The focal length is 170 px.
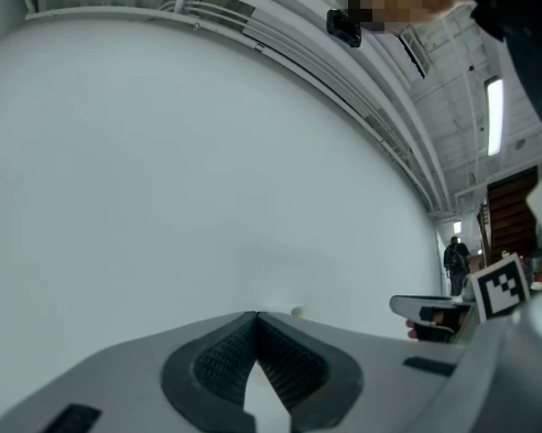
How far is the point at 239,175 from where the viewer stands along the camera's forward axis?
1.710 feet

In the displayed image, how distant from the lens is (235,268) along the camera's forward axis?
0.419 m

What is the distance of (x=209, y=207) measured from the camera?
43.4 centimetres

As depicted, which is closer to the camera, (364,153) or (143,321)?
(143,321)

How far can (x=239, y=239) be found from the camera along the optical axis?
45.2cm

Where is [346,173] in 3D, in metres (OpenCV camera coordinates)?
(0.447, -0.255, 0.943)

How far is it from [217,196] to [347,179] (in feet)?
2.544

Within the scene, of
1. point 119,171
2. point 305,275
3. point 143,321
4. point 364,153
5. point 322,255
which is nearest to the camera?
point 143,321

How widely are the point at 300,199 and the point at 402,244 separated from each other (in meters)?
1.182

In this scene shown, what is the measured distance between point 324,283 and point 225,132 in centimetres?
65.6

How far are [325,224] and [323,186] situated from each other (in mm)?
187

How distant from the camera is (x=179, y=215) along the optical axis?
0.381 metres

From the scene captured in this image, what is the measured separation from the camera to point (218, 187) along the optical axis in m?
0.467

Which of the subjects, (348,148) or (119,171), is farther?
(348,148)

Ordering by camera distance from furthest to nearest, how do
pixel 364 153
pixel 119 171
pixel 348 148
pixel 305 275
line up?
pixel 364 153, pixel 348 148, pixel 305 275, pixel 119 171

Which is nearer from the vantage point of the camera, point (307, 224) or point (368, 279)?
point (307, 224)

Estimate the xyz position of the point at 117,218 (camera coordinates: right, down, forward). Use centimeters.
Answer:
(-35.5, 0.0, 29.4)

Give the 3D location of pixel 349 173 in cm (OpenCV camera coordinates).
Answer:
(48.0, -26.3, 96.8)

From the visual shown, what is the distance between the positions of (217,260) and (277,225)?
22.6cm

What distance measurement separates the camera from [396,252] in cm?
107.1

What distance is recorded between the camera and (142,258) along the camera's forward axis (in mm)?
303

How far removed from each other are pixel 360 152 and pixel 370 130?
34.0 centimetres

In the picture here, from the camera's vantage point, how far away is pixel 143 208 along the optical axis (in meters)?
0.336
